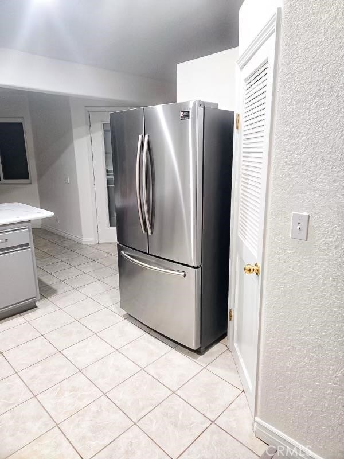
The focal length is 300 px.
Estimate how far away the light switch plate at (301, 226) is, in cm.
125.4
